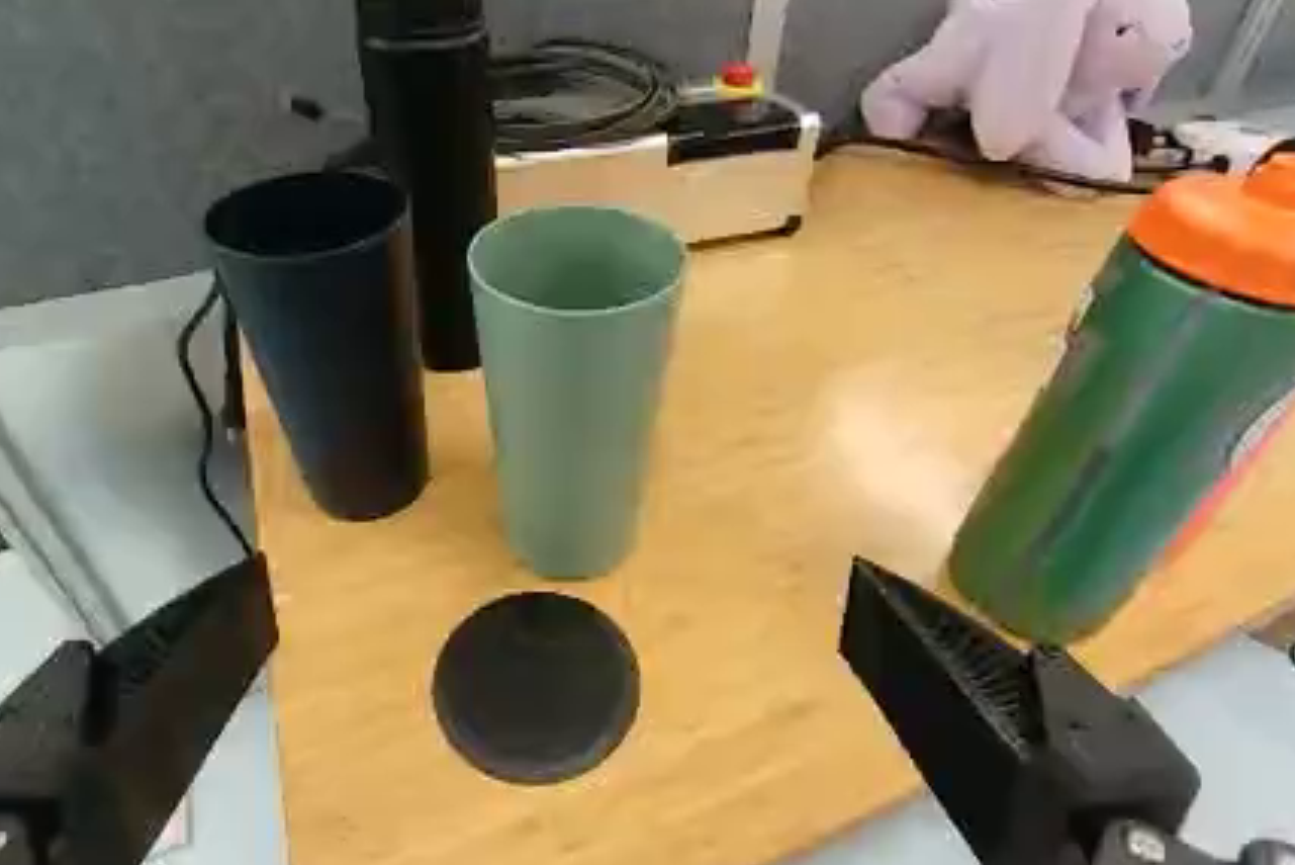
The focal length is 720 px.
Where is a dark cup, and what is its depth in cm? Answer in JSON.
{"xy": [356, 305], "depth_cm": 30.8}
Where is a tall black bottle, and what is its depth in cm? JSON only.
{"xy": [423, 16], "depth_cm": 37.5}
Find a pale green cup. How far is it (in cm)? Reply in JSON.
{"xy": [577, 283], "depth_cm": 34.3}
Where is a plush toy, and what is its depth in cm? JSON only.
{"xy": [1050, 65], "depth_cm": 64.4}
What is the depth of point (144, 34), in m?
0.578
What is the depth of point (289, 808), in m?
0.290
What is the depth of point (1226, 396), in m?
0.246
